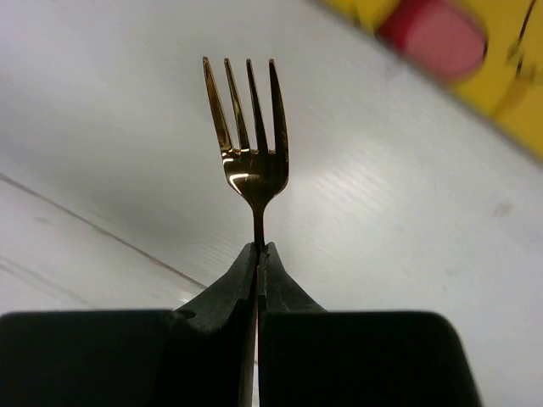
pixel x=343, y=42 z distance from camera: 13.9 centimetres.
slim gold metal fork position in the image: x=258, y=170
